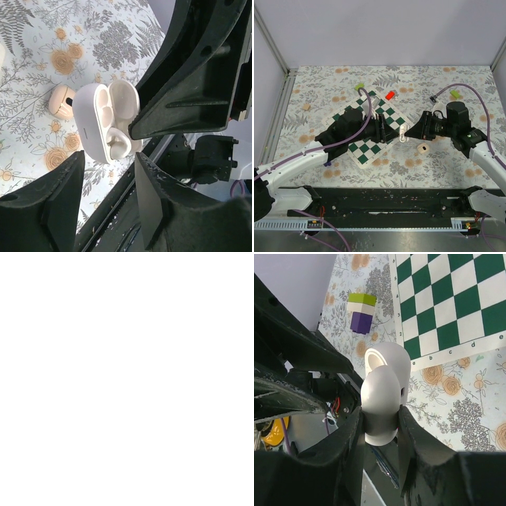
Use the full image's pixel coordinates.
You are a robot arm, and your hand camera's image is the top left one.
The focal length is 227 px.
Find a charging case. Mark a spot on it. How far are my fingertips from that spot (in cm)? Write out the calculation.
Where the fingertips would meet: at (108, 156), depth ≈ 14.9 cm
Charging case: at (106, 118), depth ≈ 16.6 cm
Ahead = object depth - fingertip depth = 16.6 - 14.9 = 1.7 cm
Right of the fingertips ≈ -0.2 cm
Down from the fingertips ≈ -2.6 cm
Straight-line distance = sqrt(ahead^2 + right^2 + down^2) = sqrt(1.7^2 + (-0.2)^2 + (-2.6)^2) = 3.1 cm
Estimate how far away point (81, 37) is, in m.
0.436
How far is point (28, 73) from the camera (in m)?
0.351
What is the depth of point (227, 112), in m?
0.174
